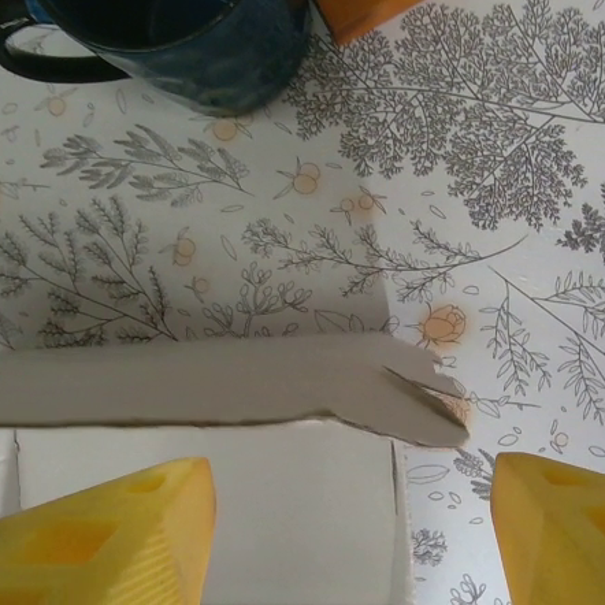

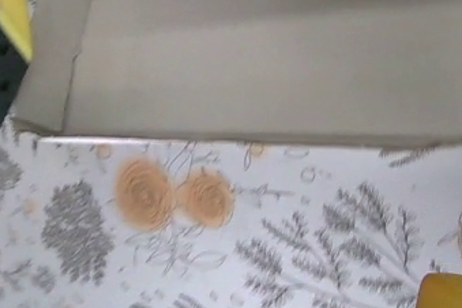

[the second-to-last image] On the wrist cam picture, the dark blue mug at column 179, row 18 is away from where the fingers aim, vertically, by 0.08 m up.
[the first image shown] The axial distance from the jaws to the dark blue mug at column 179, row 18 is 0.21 m.
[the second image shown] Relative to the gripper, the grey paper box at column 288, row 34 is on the right.
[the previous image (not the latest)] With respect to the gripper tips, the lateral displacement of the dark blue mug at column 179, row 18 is 0.08 m left.
